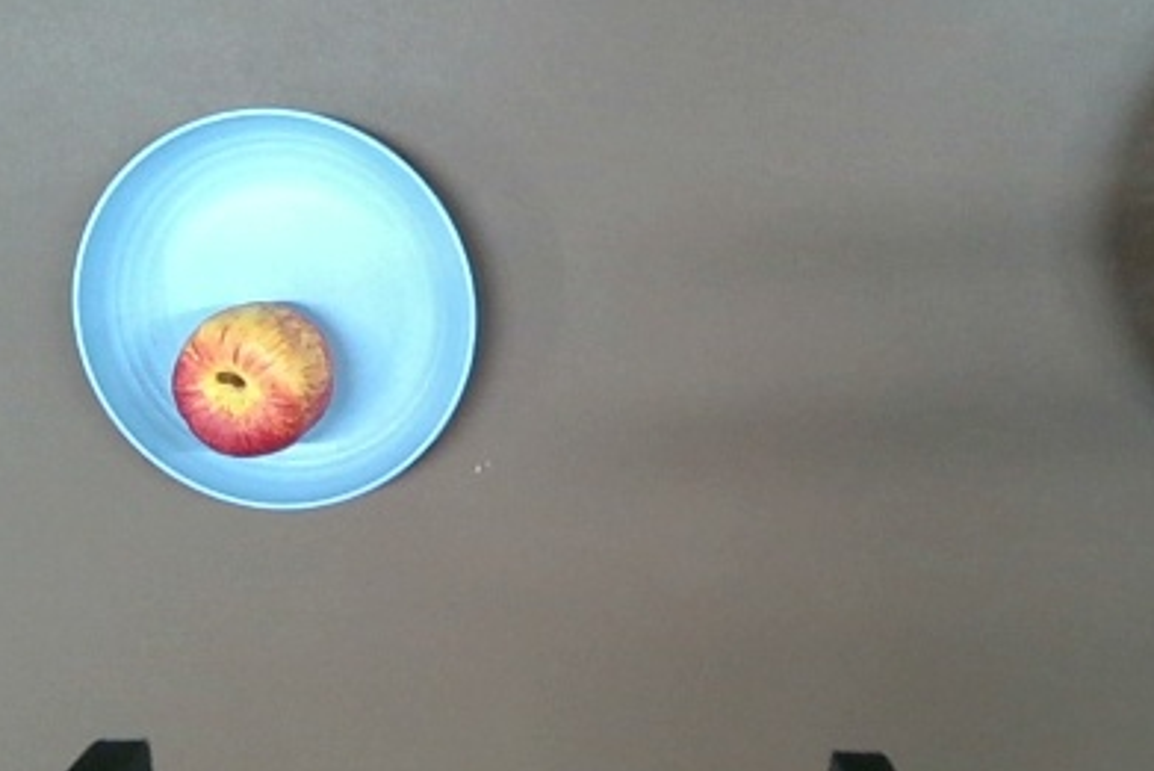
Q: Answer true or false: the blue plate at (243, 208) would be the shorter one if set beside the apple.
A: false
Q: Does the left side of the frame lie nearer to the apple than the right side does?
A: yes
Q: Scanned at equal distance, which of the apple or the blue plate at (243, 208) would fill fewer pixels of a time-of-flight sensor's image?
A: the apple
